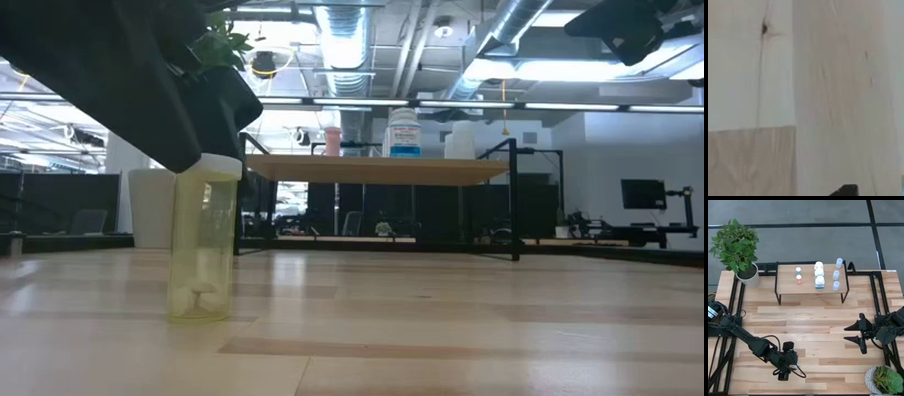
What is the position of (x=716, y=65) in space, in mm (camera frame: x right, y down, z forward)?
(-38, -14, 187)

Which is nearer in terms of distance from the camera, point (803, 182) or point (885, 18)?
point (803, 182)

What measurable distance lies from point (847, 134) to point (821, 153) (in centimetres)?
1.4

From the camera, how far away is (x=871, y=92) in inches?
6.81

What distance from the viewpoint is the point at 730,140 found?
17.2 centimetres

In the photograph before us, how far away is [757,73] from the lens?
183 mm

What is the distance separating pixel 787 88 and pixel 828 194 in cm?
5.1

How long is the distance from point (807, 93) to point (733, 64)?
0.119ft

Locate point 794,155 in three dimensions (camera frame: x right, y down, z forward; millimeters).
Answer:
(-4, 25, 166)

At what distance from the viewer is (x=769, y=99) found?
0.177 metres

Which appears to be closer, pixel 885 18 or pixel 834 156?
pixel 834 156

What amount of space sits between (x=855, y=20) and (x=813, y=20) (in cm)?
2.0

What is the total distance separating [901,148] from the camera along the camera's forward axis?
161mm

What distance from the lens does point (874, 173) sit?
158 millimetres

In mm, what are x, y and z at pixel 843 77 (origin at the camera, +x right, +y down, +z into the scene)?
(18, -10, 178)

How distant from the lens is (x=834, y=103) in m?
0.173

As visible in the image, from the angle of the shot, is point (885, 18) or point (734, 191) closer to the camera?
point (734, 191)

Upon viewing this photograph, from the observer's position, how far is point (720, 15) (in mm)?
197

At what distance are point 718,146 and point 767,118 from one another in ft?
0.076

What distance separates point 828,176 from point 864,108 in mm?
34

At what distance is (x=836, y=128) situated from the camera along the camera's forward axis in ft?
0.552
